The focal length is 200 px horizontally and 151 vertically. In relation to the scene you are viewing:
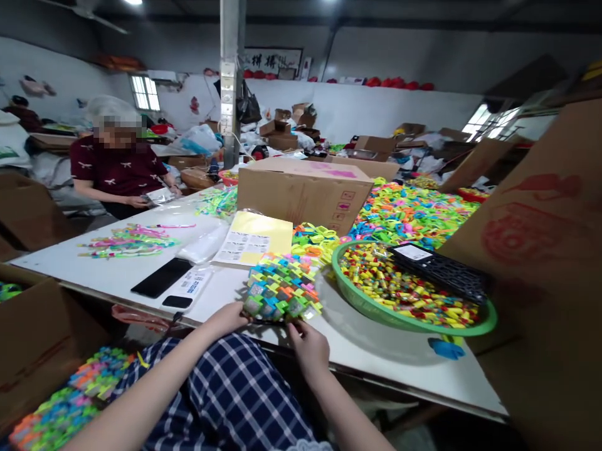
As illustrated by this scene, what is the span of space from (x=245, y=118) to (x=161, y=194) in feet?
3.059

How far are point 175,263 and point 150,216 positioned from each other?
0.416m

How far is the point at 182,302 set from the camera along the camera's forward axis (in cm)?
42.6

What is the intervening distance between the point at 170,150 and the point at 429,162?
4185 millimetres

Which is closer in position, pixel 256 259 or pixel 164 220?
pixel 256 259

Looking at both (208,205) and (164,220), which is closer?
(164,220)

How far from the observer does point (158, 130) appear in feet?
10.642

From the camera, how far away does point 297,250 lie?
2.430 ft

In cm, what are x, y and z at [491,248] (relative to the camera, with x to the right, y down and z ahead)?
(49.9, 7.9, 60.9)

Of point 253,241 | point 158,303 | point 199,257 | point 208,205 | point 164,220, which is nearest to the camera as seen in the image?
point 158,303

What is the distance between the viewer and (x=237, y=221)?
74.9cm

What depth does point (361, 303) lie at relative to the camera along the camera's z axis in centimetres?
48.3

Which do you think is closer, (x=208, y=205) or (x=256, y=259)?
(x=256, y=259)

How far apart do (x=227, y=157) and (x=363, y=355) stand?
63.98 inches

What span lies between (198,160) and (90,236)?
5.083 ft

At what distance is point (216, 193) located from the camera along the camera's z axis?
1095mm

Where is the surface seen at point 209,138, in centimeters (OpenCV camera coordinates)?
(-101.5, -127.5, 202.0)

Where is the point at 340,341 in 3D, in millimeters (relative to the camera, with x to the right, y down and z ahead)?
(84, 347, 462)

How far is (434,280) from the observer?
51.5 centimetres

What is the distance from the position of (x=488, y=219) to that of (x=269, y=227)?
0.661m

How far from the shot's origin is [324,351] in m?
0.375

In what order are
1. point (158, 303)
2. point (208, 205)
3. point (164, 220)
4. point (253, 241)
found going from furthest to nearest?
1. point (208, 205)
2. point (164, 220)
3. point (253, 241)
4. point (158, 303)

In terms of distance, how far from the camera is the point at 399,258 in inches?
21.86
